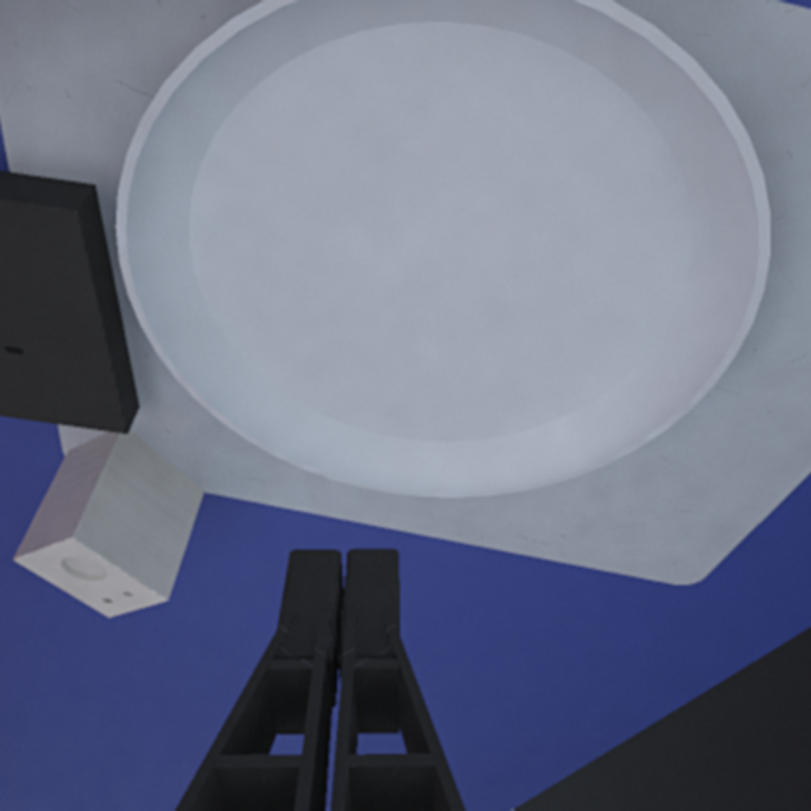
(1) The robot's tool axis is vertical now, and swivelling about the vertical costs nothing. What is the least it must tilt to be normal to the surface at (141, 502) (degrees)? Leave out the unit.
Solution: 90
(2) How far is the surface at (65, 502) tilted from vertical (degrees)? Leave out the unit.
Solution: 0
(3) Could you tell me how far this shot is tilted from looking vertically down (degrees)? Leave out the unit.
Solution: 46
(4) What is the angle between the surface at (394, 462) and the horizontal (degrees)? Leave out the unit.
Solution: 39
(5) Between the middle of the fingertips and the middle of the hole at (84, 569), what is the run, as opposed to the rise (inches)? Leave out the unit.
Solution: 9.4
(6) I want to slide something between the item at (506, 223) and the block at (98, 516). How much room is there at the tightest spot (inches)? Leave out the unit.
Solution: 2.8
